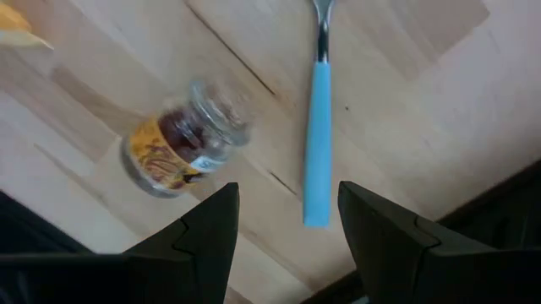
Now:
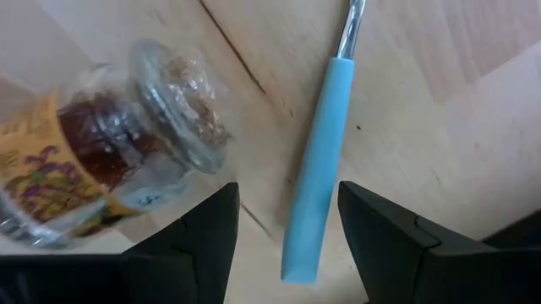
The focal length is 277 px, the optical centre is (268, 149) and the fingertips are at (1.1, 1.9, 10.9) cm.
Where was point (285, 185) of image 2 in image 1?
[299, 157]
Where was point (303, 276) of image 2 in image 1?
[318, 221]
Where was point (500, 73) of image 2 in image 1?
[457, 50]
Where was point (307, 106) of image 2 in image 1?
[304, 98]
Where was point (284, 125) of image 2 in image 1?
[291, 114]
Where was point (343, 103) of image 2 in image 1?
[327, 97]
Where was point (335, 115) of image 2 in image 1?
[323, 107]
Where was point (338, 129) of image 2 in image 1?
[327, 119]
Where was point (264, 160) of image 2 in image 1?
[281, 141]
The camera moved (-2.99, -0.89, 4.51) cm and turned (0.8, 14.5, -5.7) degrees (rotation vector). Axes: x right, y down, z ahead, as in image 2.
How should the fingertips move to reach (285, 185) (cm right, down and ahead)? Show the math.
Match in image 1: (299, 157)
Lens distortion: small
Corrected for the turn = (299, 157) rotated by (-0.8, -14.5, 5.7) degrees = (227, 160)
Disparity in x = 227 - 285 = -58 px
Pixels from centre = 227 - 268 = -41 px
Depth = (focal length × move right - pixels from centre × move ahead) / disparity = (277 × (-2.99) - (-41) × 4.51) / (-58) = (-828.23 - (-184.91)) / (-58) = -643.32 / (-58) = 11.1 cm
Right of the camera = (x - centre x) × depth / focal length = (285 - 268) × 11.1 / 277 = 0.7 cm
Down from the camera = (y - centre y) × depth / focal length = (185 - 149) × 11.1 / 277 = 1.4 cm
From the fingertips = (right, down, depth) - fingertips = (0.7, 1.4, 11.1) - (1.1, 1.9, 10.9) = (-0.4, -0.5, 0.2) cm
Between the fingers? yes
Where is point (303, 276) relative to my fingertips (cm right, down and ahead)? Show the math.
Match in image 1: (318, 221)
Lens distortion: small
Corrected for the turn = (318, 221) rotated by (-0.8, -14.5, 5.7) degrees = (240, 226)
Disparity in x = 240 - 303 = -63 px
Pixels from centre = 240 - 268 = -28 px
Depth = (focal length × move right - pixels from centre × move ahead) / disparity = (277 × (-2.99) - (-28) × 4.51) / (-63) = (-828.23 - (-126.28)) / (-63) = -701.95 / (-63) = 11.1 cm
Right of the camera = (x - centre x) × depth / focal length = (303 - 268) × 11.1 / 277 = 1.4 cm
Down from the camera = (y - centre y) × depth / focal length = (276 - 149) × 11.1 / 277 = 5.1 cm
From the fingertips = (right, down, depth) - fingertips = (1.4, 5.1, 11.1) - (1.1, 1.9, 10.9) = (0.3, 3.2, 0.2) cm
Between the fingers? no
